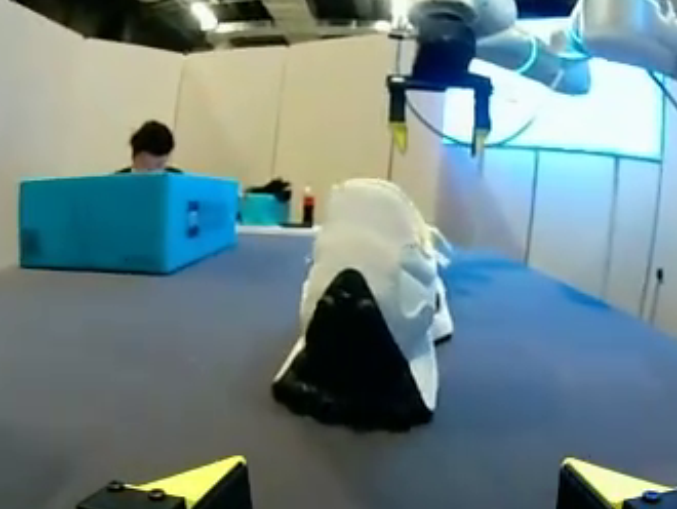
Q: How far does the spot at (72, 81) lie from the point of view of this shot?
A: roughly 85.1 inches
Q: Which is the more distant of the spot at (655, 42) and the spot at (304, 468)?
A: the spot at (655, 42)
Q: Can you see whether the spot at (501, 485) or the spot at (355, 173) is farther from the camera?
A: the spot at (355, 173)
